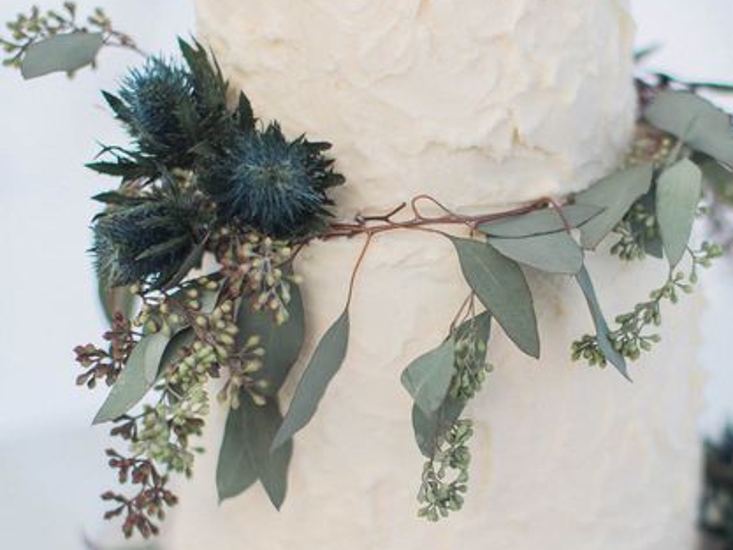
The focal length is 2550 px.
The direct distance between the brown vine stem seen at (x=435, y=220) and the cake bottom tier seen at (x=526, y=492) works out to 4.4 inches.
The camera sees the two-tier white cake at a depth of 35.9 inches.
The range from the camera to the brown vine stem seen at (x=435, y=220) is 35.6 inches.
